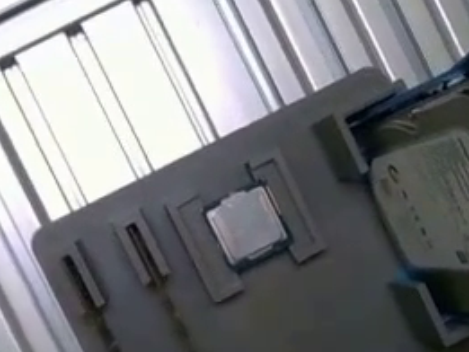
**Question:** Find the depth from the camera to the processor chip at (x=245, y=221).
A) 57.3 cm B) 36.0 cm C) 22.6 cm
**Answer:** B

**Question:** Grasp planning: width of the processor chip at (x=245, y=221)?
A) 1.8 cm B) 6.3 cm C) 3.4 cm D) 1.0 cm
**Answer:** C

